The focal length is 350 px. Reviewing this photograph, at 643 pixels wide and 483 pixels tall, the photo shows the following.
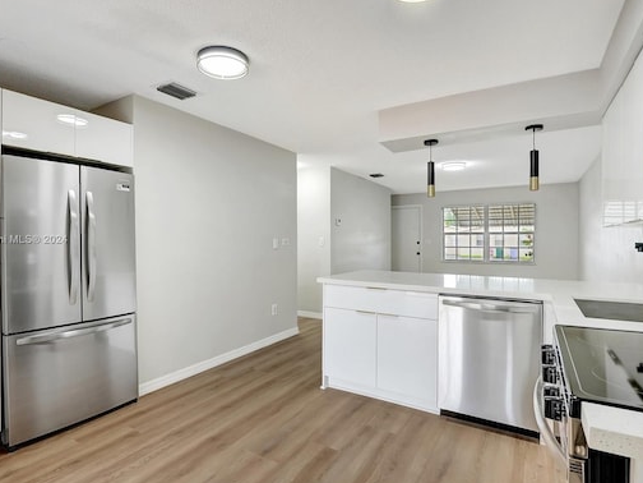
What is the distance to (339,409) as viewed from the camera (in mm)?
2597

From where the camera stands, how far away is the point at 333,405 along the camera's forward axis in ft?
8.72

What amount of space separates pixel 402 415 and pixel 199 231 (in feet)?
7.61

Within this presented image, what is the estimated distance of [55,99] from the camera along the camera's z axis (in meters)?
2.80

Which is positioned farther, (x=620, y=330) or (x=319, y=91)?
(x=319, y=91)

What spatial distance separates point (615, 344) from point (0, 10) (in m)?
3.06

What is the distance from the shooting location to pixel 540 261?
24.4ft

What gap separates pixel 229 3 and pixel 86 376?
2467 mm

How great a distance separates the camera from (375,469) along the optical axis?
1912mm

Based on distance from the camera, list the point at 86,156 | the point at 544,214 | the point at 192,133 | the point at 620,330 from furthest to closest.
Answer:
the point at 544,214 > the point at 192,133 > the point at 86,156 > the point at 620,330

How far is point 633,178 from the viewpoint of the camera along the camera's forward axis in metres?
1.66

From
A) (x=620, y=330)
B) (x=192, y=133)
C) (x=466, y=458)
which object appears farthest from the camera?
(x=192, y=133)

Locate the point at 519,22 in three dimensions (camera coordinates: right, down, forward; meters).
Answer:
(1.05, -1.16, 1.89)

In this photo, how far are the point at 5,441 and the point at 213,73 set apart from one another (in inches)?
101

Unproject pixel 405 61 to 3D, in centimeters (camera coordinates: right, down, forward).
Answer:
(54, -116, 229)

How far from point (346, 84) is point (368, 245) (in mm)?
4578

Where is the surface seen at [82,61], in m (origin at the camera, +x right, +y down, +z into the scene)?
(-1.55, -1.16, 2.24)

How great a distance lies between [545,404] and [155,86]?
2.97 m

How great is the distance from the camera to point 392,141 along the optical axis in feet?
10.7

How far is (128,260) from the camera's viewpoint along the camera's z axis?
8.66 ft

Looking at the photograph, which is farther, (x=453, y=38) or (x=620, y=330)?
(x=453, y=38)

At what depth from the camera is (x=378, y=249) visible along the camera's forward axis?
295 inches

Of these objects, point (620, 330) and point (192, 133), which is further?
point (192, 133)
